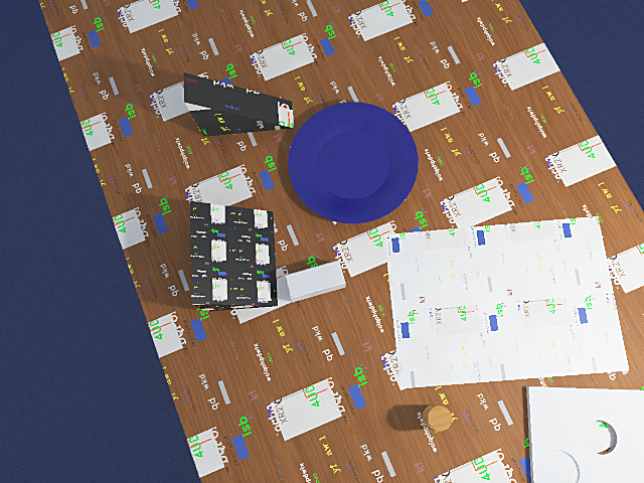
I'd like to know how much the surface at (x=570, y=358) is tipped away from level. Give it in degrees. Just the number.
0
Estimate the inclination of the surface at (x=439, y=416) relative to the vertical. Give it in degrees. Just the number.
90
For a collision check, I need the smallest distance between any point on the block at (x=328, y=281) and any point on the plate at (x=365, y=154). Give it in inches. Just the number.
2.2
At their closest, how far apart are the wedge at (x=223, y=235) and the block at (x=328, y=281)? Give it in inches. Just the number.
0.6
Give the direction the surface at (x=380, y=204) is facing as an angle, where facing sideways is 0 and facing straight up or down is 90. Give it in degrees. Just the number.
77
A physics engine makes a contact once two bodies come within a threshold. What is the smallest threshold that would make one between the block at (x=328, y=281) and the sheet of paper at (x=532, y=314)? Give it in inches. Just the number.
2.4
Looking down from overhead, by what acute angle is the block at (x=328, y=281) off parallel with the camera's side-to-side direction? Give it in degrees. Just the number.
16
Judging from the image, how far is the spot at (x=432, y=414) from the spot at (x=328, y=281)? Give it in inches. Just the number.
8.3
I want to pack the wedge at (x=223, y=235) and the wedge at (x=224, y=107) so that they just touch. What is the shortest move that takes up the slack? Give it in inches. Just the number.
4.9
